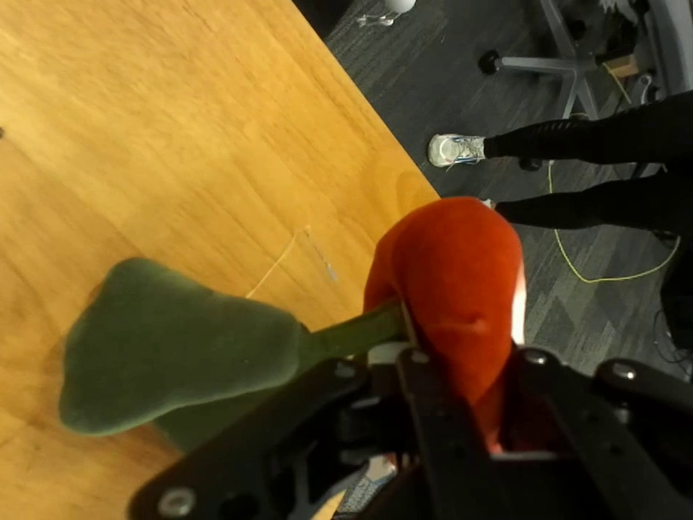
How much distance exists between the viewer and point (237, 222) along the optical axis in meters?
0.246

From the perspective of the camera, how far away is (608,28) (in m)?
2.302

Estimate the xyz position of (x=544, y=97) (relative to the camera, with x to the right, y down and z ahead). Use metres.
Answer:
(0.783, -0.641, 2.090)

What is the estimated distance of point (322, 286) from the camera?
0.275 metres

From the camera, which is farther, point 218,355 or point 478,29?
point 478,29

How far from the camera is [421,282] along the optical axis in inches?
5.70

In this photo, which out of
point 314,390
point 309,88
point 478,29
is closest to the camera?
point 314,390

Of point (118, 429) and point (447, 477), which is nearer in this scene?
point (447, 477)

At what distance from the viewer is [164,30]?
22.6 cm

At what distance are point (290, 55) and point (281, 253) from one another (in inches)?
3.84

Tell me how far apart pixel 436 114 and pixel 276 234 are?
5.151 feet

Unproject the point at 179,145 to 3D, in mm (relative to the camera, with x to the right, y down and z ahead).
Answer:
(-72, -49, 230)

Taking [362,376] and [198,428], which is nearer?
[362,376]

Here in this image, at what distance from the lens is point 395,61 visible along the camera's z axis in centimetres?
161.3

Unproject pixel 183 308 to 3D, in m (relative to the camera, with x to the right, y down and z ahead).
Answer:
(-0.064, 0.019, 0.210)

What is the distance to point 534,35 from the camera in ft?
6.699

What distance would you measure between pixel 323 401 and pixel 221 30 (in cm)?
19.5

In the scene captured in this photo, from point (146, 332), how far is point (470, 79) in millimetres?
1810

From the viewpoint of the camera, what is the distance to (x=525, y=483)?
89mm

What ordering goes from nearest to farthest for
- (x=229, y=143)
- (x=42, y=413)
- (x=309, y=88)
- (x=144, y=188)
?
(x=42, y=413)
(x=144, y=188)
(x=229, y=143)
(x=309, y=88)

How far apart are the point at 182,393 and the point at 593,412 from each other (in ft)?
0.481

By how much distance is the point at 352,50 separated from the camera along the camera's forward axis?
59.62 inches

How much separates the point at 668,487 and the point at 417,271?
8.1 centimetres
